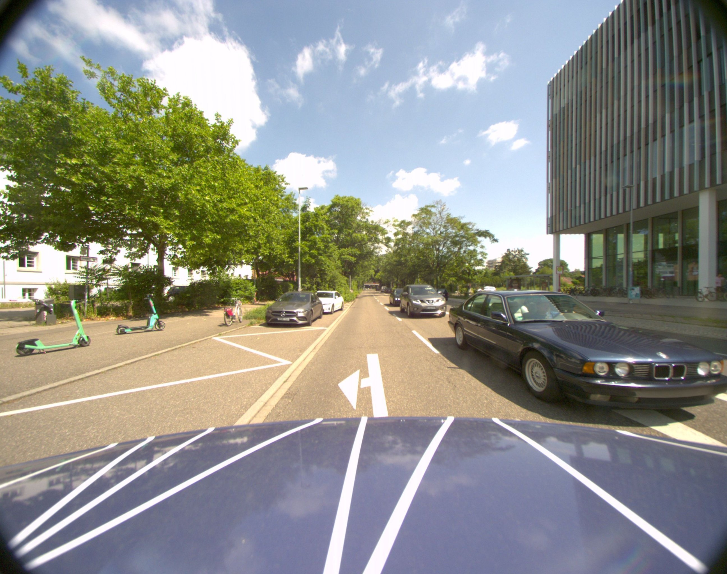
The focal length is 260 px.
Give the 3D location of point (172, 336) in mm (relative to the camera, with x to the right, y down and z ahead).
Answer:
(-6286, 1514, 8325)

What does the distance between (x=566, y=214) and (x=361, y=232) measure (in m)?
26.6

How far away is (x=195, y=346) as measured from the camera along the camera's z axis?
722 centimetres

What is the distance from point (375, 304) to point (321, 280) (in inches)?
221

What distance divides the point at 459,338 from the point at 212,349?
6.47 meters

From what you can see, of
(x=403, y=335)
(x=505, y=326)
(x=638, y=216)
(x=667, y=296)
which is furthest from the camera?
(x=638, y=216)

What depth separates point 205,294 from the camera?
52.3 ft

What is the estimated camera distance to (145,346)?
690 cm

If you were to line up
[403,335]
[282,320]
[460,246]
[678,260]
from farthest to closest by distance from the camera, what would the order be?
[460,246] > [678,260] > [282,320] > [403,335]

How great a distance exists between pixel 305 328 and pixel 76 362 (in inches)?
254

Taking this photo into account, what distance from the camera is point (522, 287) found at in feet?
80.3

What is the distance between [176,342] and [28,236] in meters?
11.8

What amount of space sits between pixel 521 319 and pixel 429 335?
315cm

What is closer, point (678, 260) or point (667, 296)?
point (667, 296)

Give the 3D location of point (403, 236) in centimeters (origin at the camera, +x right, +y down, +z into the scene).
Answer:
(708, -977, 4681)

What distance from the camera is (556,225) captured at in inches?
1273

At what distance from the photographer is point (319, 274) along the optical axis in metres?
21.0

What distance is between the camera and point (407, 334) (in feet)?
27.6

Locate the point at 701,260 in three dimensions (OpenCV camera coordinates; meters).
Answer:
(24.61, -2.15, 18.68)

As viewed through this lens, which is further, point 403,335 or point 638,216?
point 638,216

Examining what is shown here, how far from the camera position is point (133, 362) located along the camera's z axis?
550 cm

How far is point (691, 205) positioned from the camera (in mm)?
21579

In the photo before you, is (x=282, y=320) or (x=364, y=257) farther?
(x=364, y=257)
